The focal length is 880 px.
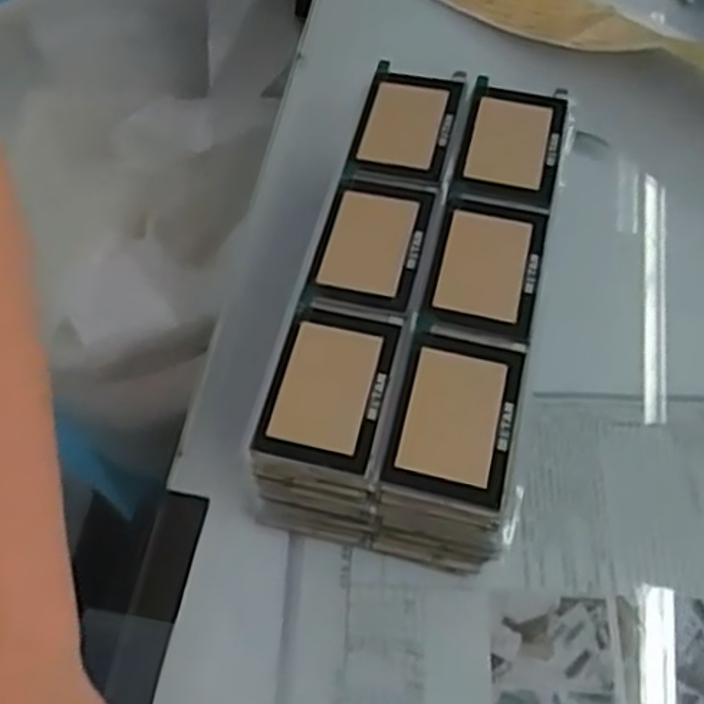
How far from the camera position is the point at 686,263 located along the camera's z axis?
73.4 cm

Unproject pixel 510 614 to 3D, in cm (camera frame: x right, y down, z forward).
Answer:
(8.8, 14.1, 51.6)

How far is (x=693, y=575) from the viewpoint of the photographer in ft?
1.711

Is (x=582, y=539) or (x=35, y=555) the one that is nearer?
(x=35, y=555)

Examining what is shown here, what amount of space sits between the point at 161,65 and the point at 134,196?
177 mm

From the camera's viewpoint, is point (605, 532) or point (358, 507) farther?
point (605, 532)

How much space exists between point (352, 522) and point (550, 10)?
44.9 centimetres

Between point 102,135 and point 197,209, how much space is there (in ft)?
0.652

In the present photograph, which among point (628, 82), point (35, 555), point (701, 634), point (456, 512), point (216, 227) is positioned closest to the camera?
point (35, 555)

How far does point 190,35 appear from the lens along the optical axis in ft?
3.579

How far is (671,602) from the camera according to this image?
514mm

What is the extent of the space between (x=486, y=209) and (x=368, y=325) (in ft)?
0.341

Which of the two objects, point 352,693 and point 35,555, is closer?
point 35,555

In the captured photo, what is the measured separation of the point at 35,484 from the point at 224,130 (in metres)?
0.892

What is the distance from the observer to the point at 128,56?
1.112m

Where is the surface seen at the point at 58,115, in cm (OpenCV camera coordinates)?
(-39.2, -31.6, 114.7)

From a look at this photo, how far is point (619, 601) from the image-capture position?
518 millimetres

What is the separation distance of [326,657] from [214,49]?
0.786 meters

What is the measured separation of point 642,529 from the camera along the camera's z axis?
535 mm

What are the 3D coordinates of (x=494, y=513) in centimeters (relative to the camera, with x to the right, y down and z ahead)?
(7.0, 7.7, 45.0)

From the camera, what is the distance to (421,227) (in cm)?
52.1

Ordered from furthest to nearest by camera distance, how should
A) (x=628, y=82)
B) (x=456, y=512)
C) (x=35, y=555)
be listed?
(x=628, y=82) → (x=456, y=512) → (x=35, y=555)

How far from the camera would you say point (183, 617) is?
52.5 centimetres
